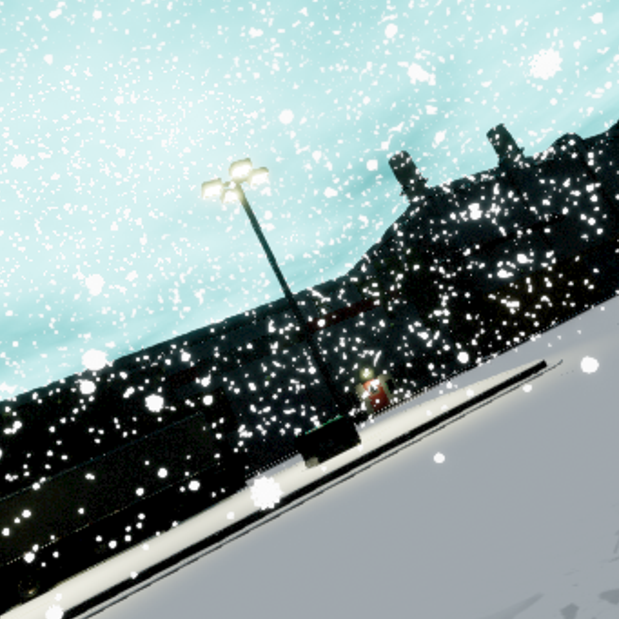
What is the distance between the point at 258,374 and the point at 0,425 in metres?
19.1

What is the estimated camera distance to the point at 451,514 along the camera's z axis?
19.0 feet

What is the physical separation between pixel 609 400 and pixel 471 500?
3.00 metres

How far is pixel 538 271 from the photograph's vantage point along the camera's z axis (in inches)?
2144

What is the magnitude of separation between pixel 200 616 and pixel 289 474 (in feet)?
43.3

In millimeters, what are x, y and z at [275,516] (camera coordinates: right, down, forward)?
(-728, 4307, 12171)

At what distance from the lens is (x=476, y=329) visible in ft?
178

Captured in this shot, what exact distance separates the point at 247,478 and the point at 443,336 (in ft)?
67.4

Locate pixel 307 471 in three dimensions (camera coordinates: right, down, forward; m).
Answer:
(-0.07, 4.70, 17.00)

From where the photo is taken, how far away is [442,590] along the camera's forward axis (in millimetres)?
3960

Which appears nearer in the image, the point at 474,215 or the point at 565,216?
the point at 474,215

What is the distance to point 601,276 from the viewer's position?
57.0m

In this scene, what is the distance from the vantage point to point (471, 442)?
32.2 feet

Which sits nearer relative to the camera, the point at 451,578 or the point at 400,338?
the point at 451,578

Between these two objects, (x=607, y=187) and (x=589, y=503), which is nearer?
(x=589, y=503)

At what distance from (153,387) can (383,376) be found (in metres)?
20.0

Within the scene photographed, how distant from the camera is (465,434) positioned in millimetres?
10996

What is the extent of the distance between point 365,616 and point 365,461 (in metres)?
9.51

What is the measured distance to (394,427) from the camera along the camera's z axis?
1775cm

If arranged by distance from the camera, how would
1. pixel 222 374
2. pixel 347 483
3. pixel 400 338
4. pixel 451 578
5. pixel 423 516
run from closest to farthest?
pixel 451 578, pixel 423 516, pixel 347 483, pixel 222 374, pixel 400 338

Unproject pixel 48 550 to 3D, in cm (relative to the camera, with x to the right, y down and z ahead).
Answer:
(-886, 817, 1976)

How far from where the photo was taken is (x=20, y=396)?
1481 inches

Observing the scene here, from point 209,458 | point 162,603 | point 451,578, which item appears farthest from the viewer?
point 209,458
